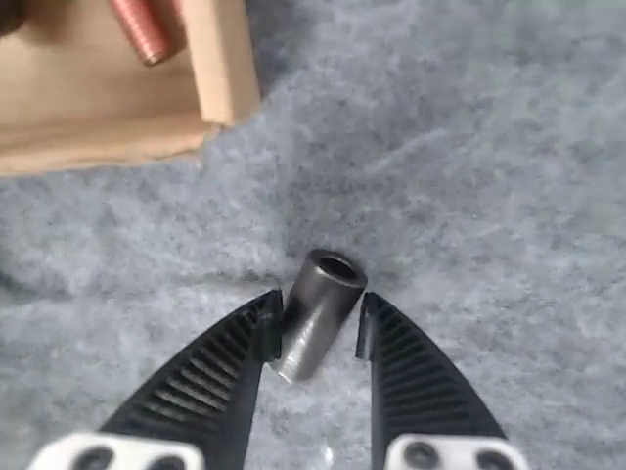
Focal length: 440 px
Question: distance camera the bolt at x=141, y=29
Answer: 119 millimetres.

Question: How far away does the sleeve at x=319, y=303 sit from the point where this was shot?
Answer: 119 millimetres.

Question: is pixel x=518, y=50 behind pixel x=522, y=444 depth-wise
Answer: No.

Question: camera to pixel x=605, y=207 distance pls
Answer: 130 millimetres.

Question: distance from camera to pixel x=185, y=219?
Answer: 142 millimetres.

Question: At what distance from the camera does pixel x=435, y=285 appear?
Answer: 142 millimetres.

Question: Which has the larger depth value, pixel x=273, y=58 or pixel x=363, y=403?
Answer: Pixel x=363, y=403.

